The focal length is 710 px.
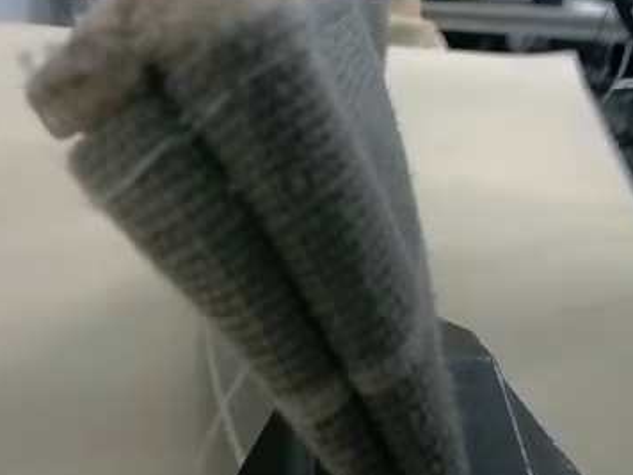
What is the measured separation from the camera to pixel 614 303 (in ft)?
0.876

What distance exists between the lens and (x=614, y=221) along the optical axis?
339 mm

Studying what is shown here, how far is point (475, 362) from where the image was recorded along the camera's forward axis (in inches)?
2.96

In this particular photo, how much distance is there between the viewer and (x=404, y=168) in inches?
2.58

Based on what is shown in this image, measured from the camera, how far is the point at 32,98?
0.055 metres
